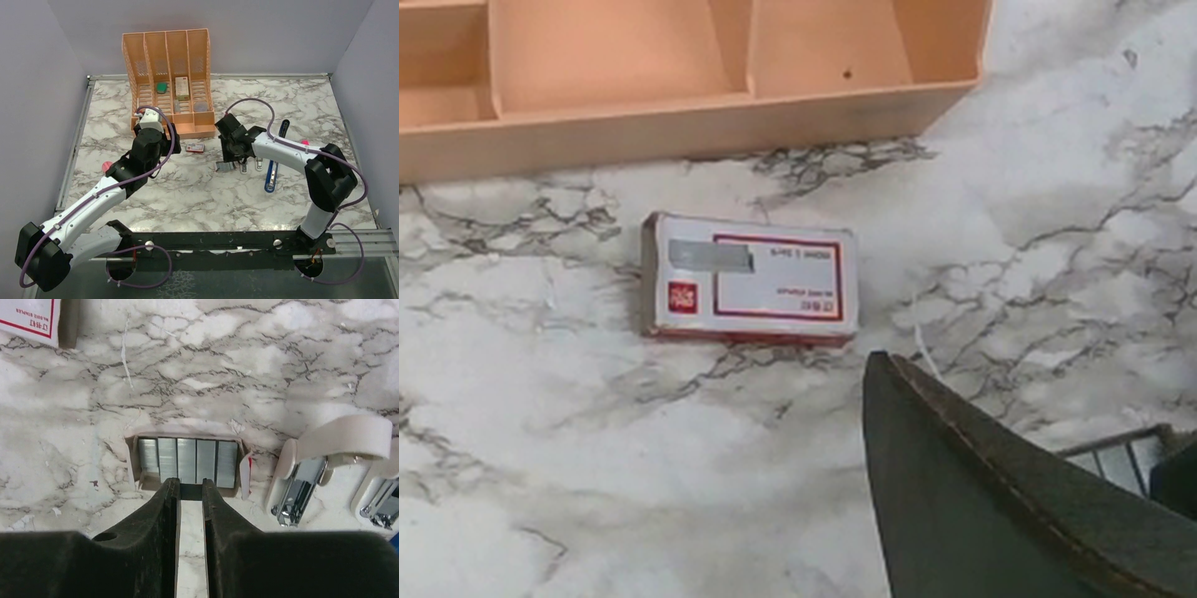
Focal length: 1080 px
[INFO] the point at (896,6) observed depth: 41.0 cm
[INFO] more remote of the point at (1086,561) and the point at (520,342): The point at (520,342)
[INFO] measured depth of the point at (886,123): 38.2 cm
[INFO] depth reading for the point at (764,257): 35.0 cm
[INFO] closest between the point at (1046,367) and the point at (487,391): The point at (487,391)
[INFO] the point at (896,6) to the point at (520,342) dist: 19.2 cm
